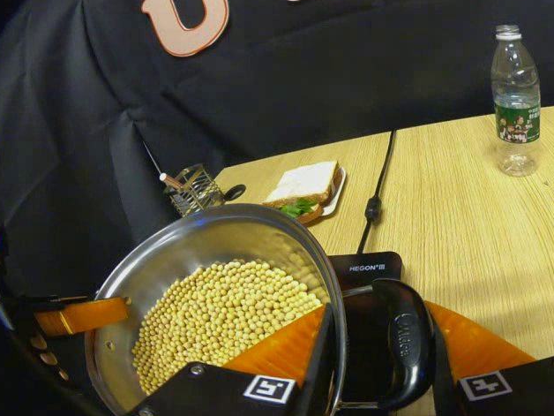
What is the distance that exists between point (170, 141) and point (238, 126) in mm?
280

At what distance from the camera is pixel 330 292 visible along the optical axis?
0.132m

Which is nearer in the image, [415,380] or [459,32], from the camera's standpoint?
[415,380]

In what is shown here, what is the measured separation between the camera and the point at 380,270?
0.232m

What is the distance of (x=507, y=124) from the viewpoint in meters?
0.244

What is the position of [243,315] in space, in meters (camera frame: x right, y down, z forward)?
(-0.033, 0.098, 0.215)

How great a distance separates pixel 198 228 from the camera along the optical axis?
26.4cm

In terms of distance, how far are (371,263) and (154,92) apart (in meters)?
0.859

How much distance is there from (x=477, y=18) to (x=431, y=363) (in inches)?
24.46

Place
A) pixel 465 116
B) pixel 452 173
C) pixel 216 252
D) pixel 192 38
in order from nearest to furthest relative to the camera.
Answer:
1. pixel 216 252
2. pixel 452 173
3. pixel 465 116
4. pixel 192 38

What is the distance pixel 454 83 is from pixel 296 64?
354mm

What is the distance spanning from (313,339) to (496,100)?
1.151 feet

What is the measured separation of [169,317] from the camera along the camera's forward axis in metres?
0.244

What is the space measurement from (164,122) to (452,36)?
0.844m

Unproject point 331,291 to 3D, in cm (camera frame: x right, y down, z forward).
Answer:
(2.4, 4.6, 13.2)

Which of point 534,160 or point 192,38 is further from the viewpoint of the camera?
point 192,38

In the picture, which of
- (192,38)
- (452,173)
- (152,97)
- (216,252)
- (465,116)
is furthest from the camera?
(152,97)

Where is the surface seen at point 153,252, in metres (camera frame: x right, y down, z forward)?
(-0.133, 0.053, 0.274)

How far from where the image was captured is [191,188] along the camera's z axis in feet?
1.754

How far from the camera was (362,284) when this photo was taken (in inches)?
9.11

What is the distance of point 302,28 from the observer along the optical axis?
49.0cm

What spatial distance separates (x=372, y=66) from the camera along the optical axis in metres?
0.498

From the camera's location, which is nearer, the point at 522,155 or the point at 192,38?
the point at 522,155
